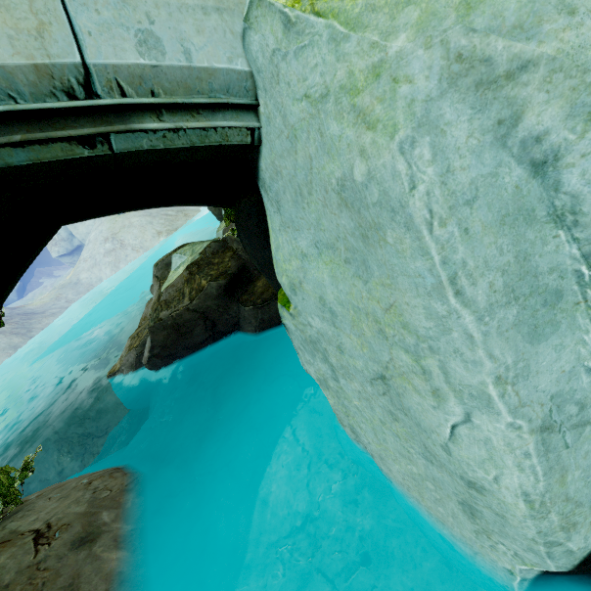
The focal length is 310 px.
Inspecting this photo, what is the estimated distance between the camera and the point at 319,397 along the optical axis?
523 centimetres

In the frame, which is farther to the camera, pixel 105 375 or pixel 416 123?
pixel 105 375

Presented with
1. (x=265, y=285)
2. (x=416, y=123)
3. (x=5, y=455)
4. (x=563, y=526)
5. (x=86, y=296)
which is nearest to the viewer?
(x=416, y=123)

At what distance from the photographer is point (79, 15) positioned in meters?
1.20

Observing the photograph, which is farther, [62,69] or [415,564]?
[415,564]

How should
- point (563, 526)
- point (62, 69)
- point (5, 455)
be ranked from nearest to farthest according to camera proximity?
point (62, 69), point (563, 526), point (5, 455)

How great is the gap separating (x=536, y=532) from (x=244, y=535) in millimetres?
3707

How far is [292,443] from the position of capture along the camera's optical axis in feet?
15.8

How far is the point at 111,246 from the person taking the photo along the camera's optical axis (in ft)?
154

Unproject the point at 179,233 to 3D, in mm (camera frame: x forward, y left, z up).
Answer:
(47084, 17335, 9345)

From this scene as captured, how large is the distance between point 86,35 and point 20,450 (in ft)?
103

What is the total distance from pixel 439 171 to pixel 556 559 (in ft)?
7.38

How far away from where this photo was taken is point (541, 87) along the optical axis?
98cm

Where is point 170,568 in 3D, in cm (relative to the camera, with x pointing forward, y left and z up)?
(396, 155, -340)

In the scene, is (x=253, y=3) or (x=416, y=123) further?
(x=253, y=3)

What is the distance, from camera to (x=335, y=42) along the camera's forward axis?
112cm

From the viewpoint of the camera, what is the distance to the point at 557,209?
1189 millimetres

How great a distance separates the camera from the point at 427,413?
1746mm

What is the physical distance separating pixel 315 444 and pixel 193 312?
4.19 meters

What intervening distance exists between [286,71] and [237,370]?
651cm

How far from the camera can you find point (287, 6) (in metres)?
1.18

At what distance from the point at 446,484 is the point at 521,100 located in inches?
90.0

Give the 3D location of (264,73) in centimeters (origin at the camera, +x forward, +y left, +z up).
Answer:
(147, 14, 104)
